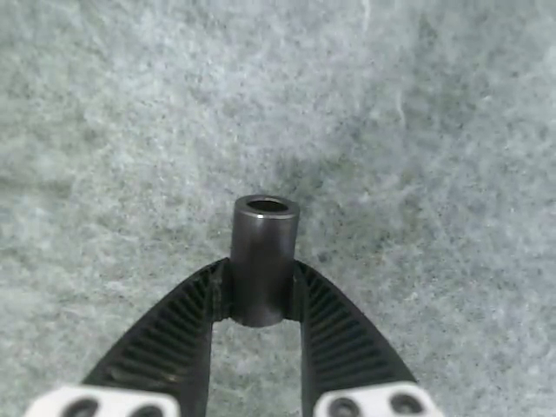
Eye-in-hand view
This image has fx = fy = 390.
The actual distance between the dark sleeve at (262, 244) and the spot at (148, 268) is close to 49mm.
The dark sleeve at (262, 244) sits 111mm from the camera.
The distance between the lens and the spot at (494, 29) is 130mm.
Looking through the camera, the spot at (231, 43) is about 125mm away.
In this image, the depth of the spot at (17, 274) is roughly 131mm.
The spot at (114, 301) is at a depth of 136mm.
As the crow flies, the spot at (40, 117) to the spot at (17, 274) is 53mm.
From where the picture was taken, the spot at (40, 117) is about 124mm away.
